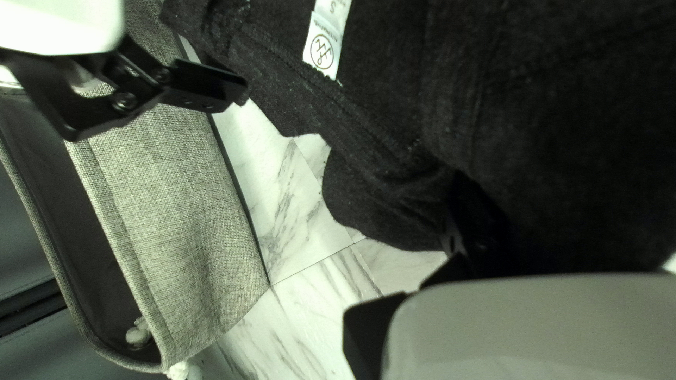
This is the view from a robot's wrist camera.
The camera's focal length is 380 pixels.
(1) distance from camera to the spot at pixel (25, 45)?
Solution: Roughly 14.6 cm.
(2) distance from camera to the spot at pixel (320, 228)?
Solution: Roughly 30.4 cm.
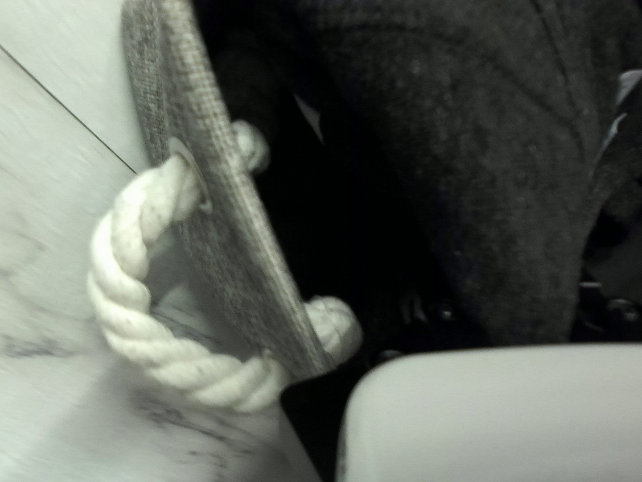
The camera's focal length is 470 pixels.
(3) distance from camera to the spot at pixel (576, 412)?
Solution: Roughly 7.2 cm.
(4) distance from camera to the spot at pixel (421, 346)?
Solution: Roughly 11.0 cm.
